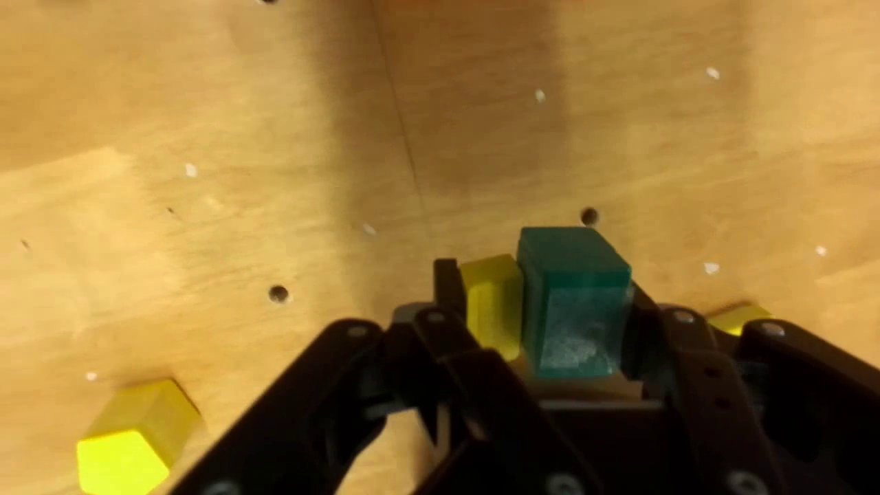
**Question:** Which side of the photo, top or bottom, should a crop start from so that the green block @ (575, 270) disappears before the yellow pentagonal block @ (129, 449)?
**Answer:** top

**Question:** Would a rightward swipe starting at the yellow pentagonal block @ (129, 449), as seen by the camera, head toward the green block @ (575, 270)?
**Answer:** yes

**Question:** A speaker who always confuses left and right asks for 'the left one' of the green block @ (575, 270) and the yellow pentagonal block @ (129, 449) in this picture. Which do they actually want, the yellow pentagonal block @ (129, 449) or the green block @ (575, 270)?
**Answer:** the green block

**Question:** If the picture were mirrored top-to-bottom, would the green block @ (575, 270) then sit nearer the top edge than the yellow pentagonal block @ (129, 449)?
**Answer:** no

